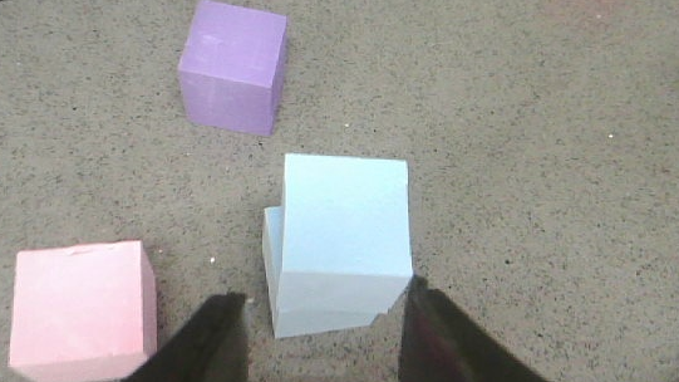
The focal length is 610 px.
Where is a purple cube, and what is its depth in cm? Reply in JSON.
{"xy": [232, 64], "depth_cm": 38.6}
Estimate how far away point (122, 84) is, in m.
0.443
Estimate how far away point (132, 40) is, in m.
0.460
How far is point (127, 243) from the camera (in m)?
0.327
